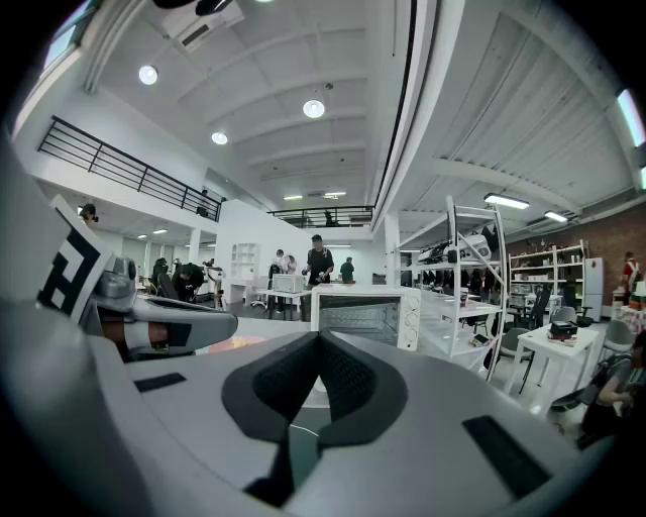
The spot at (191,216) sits 3.65 m from the camera.
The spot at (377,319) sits 0.74 m from the camera.
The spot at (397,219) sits 2.94 m from the camera.
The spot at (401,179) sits 1.88 m from the camera.
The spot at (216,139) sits 3.36 m from the camera.
